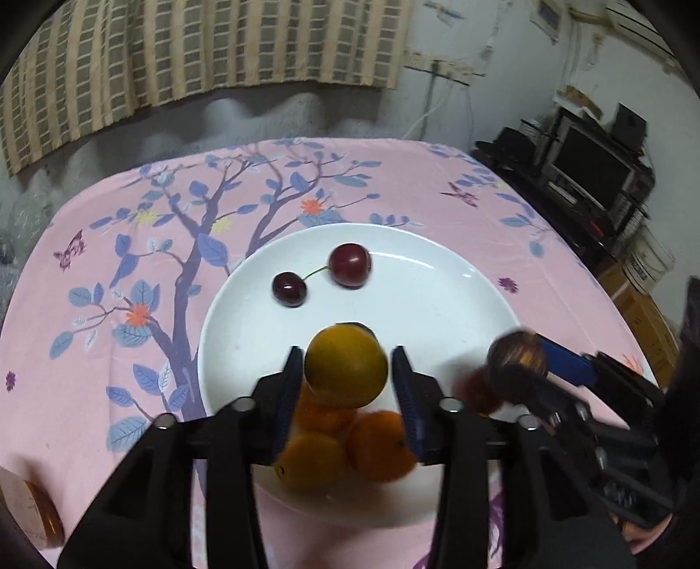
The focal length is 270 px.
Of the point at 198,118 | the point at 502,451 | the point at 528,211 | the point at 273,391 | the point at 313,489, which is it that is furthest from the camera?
the point at 198,118

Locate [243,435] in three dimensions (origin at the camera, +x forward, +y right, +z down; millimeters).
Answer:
(65, -30, 43)

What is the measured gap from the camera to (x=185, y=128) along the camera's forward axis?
62.4 cm

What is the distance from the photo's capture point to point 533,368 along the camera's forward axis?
11.6 centimetres

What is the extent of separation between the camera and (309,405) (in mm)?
142

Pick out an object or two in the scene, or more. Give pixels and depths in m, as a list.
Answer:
- dark TV stand (531, 184): 0.811 m
- white plate (438, 315): 0.234 m
- yellow-orange fruit (346, 366): 0.105 m

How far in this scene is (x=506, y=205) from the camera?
0.397m

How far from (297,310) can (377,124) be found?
915 mm

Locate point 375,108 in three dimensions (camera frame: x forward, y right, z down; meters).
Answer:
(0.816, 0.104, -0.649)

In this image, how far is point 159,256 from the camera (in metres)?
0.236

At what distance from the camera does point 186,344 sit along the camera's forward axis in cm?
18.5

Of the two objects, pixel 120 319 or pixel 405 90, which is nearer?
pixel 120 319

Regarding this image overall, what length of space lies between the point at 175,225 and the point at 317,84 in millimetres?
729

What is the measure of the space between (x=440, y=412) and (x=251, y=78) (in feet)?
2.685

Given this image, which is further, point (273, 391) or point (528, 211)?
point (528, 211)

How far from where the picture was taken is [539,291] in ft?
0.902

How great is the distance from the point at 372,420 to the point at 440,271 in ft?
0.553

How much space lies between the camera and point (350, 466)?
13.1 cm
